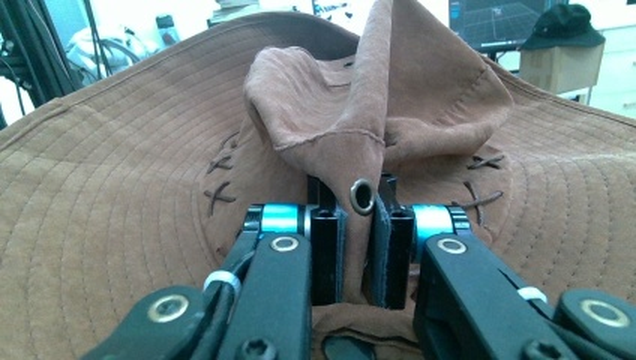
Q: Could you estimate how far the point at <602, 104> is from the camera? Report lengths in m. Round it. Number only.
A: 2.3
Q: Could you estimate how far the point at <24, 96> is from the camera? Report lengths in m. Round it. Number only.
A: 0.8
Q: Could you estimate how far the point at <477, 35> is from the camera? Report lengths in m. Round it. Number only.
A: 1.6
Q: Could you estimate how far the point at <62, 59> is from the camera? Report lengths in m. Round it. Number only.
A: 0.8
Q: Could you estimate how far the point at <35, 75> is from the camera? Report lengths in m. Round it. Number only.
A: 0.8
